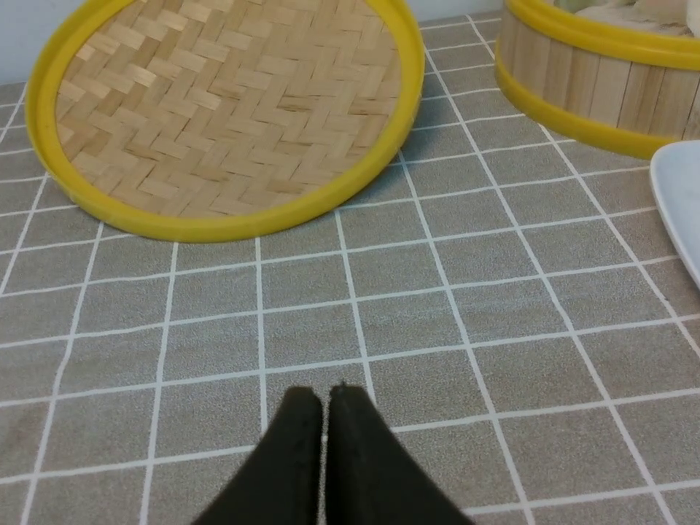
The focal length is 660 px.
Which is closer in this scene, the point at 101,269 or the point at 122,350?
the point at 122,350

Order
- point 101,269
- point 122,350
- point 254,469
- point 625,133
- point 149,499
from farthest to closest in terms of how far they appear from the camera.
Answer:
1. point 625,133
2. point 101,269
3. point 122,350
4. point 149,499
5. point 254,469

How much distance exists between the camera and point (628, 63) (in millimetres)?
379

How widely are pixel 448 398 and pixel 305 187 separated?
0.514 feet

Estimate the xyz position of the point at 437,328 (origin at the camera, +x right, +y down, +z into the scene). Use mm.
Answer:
(41, 31, 312)

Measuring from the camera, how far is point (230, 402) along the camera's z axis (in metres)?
0.284

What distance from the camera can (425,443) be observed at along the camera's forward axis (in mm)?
265

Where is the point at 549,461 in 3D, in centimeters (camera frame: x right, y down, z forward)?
(7.6, 7.6, 25.7)

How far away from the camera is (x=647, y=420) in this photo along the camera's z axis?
0.269 meters

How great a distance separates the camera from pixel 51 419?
28.1 centimetres

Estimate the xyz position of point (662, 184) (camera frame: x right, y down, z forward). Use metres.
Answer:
(0.158, -0.039, 0.347)

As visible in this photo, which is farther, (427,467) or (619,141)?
(619,141)

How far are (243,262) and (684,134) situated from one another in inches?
10.25

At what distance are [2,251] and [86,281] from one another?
65mm

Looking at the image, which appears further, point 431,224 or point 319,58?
point 319,58

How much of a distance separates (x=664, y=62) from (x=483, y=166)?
0.109m

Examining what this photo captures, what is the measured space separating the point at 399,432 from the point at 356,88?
0.778 ft

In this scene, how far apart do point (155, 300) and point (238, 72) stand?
0.576ft

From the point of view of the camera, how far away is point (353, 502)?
81 mm

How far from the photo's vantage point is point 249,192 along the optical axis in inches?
14.87

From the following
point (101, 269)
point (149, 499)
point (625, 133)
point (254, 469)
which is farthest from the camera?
point (625, 133)

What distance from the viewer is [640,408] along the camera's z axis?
0.274m

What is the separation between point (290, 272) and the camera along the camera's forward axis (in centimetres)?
34.7
